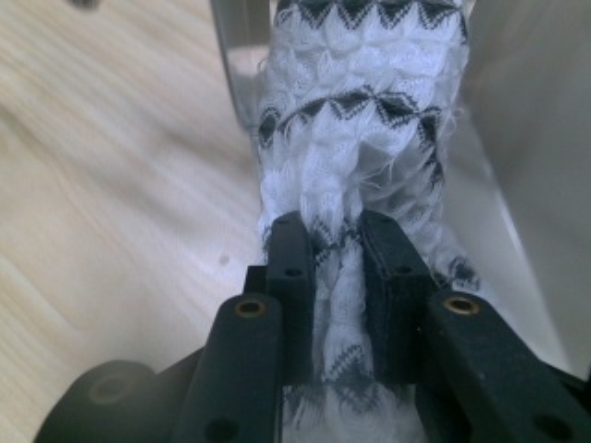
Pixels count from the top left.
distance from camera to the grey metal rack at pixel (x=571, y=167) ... 12.1 centimeters
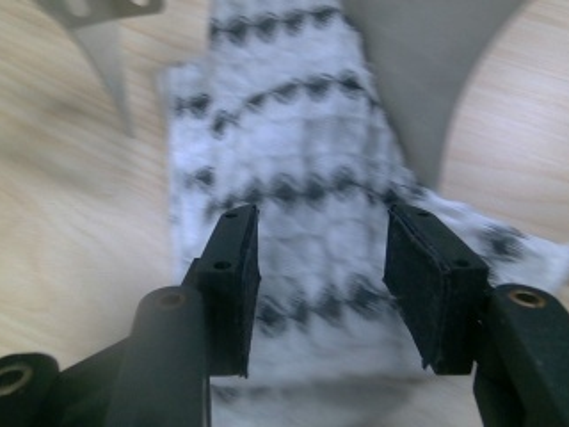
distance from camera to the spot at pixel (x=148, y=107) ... 17.9 centimeters
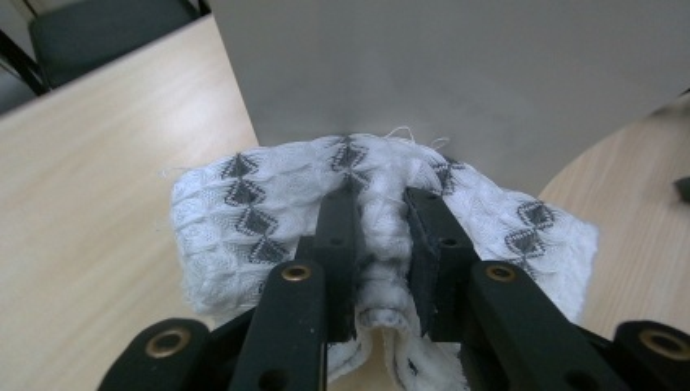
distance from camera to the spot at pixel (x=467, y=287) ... 7.0 centimeters
